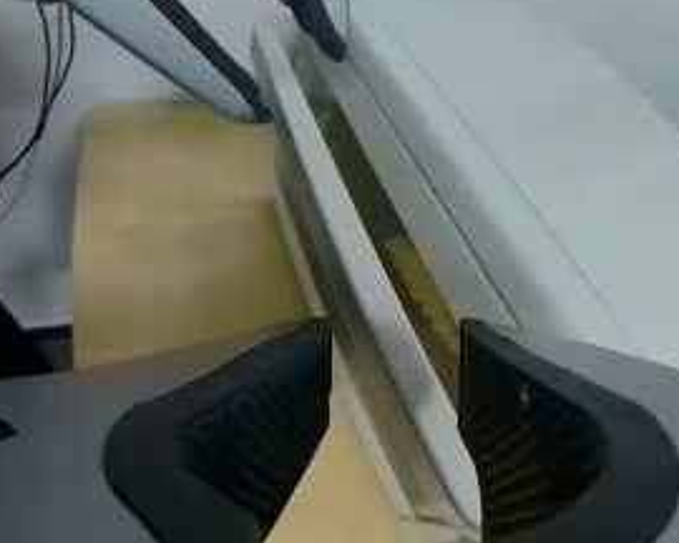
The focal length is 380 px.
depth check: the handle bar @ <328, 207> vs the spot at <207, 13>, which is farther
the spot at <207, 13>
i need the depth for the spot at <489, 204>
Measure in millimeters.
around 133 mm
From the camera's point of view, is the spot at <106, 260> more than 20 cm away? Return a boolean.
true
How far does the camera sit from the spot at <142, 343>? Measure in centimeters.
around 33.3 cm
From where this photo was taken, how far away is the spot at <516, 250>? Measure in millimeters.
around 130 mm
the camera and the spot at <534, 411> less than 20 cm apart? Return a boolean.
true
